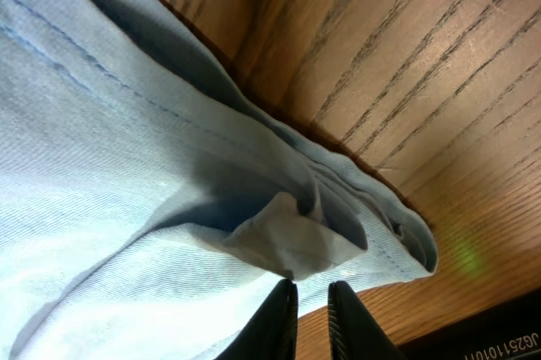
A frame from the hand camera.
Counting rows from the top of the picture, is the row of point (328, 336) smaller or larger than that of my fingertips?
Larger
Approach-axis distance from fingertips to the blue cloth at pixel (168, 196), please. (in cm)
2.6 cm
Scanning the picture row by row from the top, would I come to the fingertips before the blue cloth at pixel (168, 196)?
No
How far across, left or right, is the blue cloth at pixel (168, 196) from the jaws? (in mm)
Left 49 mm
